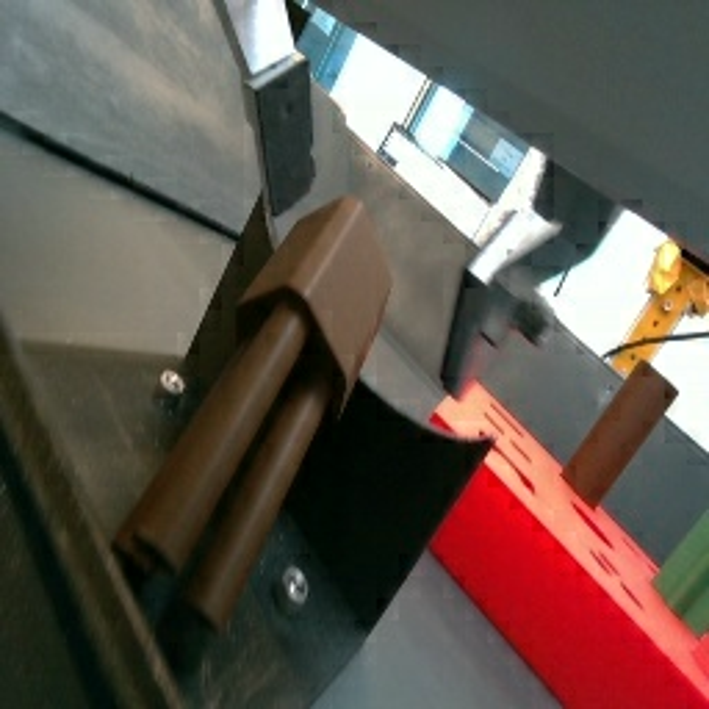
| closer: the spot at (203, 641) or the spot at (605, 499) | The spot at (203, 641). |
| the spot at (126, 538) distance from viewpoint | 102 mm. |
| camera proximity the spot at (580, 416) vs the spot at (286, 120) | The spot at (286, 120). |
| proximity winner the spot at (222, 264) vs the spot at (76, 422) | The spot at (76, 422). |
